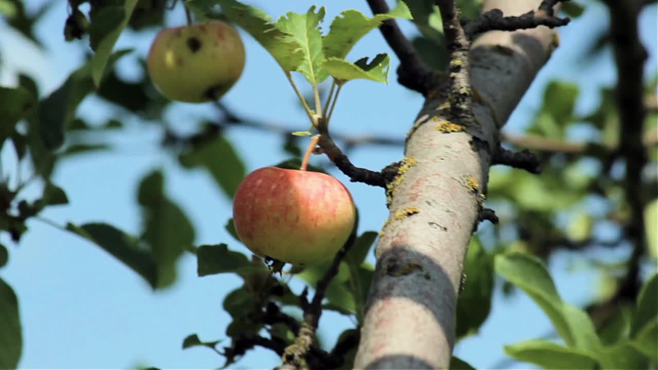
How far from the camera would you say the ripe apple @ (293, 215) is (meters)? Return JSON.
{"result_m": 0.601}
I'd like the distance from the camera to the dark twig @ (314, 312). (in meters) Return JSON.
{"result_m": 0.645}
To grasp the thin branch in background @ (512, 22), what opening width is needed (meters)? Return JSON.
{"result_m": 0.007}
